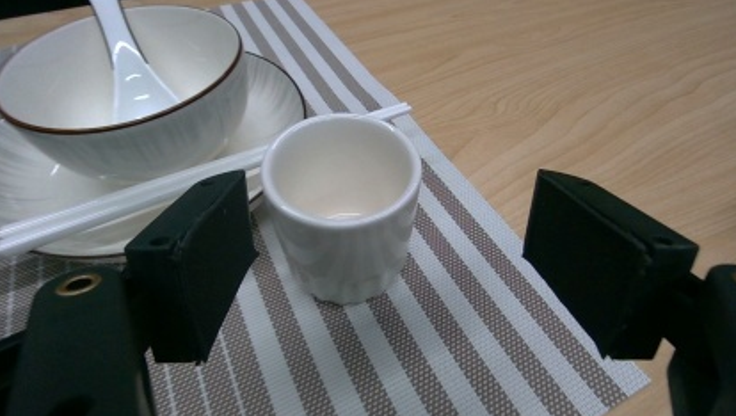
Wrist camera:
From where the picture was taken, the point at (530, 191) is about 24 centimetres away.
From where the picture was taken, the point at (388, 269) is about 17 centimetres away.
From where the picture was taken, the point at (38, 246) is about 17 centimetres away.
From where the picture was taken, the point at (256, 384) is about 16 centimetres away.
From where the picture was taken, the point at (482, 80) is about 31 centimetres away.
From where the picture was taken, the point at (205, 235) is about 8 centimetres away.
